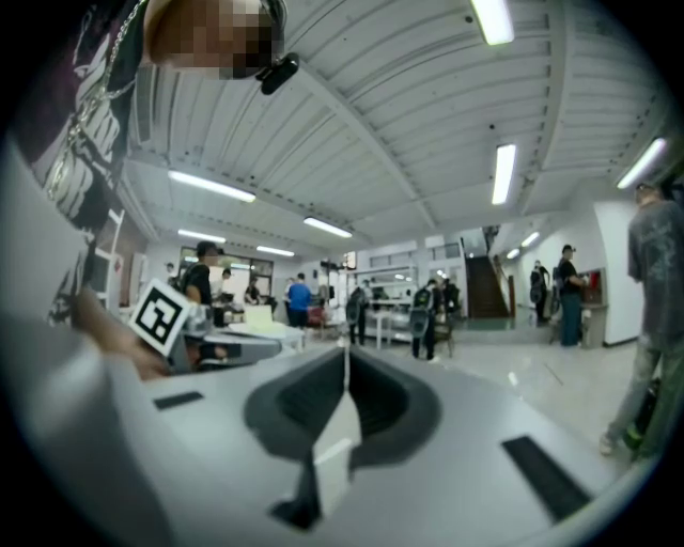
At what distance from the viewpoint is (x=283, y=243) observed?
480.2 centimetres

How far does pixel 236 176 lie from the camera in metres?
1.996

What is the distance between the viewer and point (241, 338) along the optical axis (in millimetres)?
197

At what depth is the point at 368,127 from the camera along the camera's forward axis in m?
1.293

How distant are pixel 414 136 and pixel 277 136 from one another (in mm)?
1558

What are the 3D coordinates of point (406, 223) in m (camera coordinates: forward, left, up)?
(3.798, -1.512, 1.111)

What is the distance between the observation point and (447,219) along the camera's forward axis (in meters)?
3.400

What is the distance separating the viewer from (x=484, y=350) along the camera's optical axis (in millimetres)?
2279

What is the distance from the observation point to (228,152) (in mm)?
1509

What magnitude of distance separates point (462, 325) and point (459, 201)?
3024 mm

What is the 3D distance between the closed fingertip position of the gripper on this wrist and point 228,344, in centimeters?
16.3

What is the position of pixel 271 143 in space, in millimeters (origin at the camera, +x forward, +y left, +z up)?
(1530, 891, 1492)

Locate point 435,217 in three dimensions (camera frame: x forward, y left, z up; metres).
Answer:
(3.347, -2.068, 1.177)

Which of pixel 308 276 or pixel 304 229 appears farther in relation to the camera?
pixel 308 276

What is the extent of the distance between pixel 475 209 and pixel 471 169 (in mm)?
1441

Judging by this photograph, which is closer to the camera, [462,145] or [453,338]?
[462,145]

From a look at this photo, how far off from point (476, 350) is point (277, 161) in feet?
15.120

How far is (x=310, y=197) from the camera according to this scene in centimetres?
271.5

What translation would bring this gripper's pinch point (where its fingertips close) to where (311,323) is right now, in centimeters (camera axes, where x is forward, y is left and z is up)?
(422.7, 98.0, -151.2)

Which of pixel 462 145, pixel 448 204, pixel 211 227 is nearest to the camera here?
pixel 462 145

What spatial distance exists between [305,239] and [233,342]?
16.511 ft

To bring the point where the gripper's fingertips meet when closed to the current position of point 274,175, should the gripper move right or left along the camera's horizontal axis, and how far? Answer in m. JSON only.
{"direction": "left", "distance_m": 1.080}

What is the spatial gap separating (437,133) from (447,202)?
66.58 inches

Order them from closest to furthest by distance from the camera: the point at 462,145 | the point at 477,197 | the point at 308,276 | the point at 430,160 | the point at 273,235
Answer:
the point at 462,145 → the point at 430,160 → the point at 477,197 → the point at 273,235 → the point at 308,276

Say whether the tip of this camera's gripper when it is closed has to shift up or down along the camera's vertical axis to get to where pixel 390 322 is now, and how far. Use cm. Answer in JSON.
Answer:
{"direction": "down", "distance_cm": 121.1}

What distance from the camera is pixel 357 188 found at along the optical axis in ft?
8.195
